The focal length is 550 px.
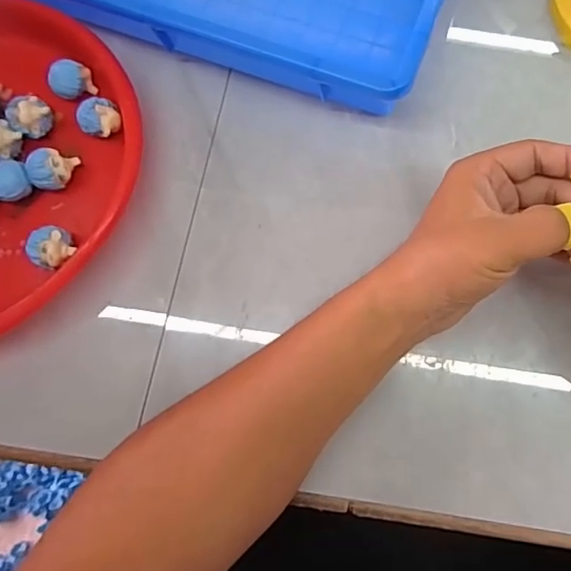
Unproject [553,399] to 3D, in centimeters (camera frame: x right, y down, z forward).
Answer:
(17.8, 7.6, 34.5)

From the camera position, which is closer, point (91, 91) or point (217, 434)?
point (217, 434)

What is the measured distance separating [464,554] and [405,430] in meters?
0.40

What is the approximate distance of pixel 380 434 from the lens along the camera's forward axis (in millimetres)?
362

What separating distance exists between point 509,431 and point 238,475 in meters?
0.17

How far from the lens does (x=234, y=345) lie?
1.279ft

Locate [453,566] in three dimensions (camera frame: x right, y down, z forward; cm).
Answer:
(20.4, 33.0, 65.8)

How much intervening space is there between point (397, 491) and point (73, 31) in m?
0.38

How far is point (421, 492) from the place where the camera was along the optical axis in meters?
0.35

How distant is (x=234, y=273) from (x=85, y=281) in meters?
0.10

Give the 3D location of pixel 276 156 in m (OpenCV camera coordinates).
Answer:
(-0.004, -0.096, 0.408)

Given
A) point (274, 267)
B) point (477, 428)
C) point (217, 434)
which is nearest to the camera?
point (217, 434)

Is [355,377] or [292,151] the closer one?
[355,377]

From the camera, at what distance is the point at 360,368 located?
12.40 inches

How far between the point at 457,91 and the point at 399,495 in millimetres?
290

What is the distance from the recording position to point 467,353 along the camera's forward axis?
0.36m

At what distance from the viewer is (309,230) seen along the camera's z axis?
1.299ft

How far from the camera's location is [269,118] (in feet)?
1.37

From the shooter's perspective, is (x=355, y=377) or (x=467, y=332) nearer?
(x=355, y=377)

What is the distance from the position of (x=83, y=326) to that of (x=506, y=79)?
35.4 cm

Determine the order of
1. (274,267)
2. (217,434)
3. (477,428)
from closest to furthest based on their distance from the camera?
(217,434), (477,428), (274,267)

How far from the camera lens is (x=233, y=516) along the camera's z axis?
31.8 cm

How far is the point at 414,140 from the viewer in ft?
1.30
